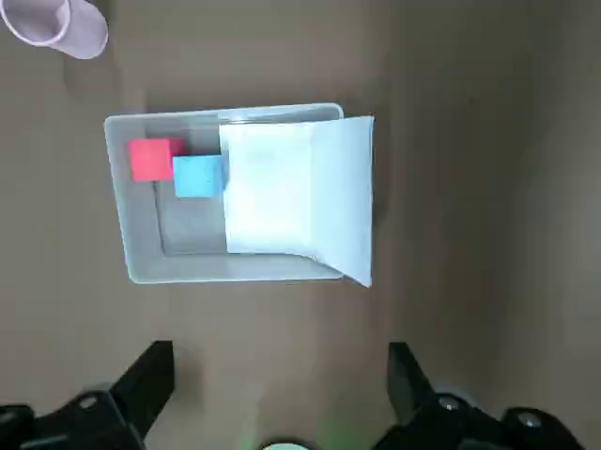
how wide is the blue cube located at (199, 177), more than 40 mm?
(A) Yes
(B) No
A
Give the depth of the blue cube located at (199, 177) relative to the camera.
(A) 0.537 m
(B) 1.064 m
A
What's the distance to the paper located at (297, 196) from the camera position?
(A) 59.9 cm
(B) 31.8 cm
A
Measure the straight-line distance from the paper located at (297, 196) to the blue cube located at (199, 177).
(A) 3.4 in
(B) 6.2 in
B
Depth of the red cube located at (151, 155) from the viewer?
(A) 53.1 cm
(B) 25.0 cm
A
